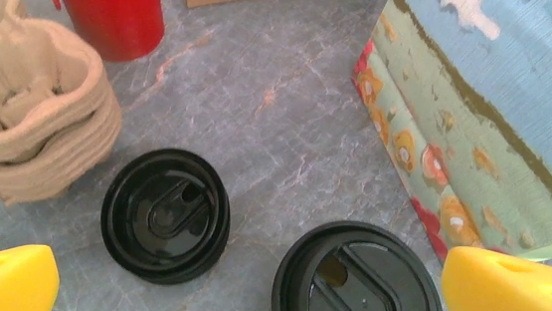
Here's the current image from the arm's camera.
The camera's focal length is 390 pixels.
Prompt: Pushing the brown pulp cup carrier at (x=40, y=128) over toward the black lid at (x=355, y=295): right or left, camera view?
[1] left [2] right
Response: [2]

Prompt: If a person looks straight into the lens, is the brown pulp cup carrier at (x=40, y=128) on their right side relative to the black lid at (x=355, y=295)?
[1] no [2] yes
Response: [2]

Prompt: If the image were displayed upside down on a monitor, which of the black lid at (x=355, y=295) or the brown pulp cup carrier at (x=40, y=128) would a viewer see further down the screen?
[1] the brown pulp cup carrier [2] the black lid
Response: [1]

